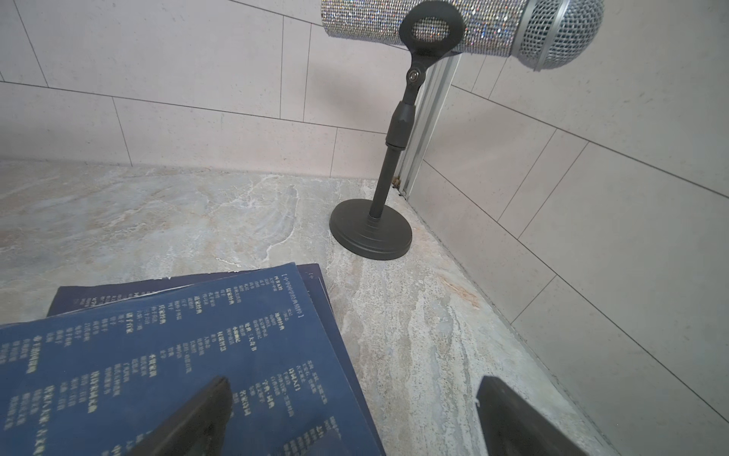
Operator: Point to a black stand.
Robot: [370, 233]
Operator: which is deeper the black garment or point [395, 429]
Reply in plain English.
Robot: I can't spot any black garment.
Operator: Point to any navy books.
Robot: [177, 347]
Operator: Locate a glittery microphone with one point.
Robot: [490, 27]
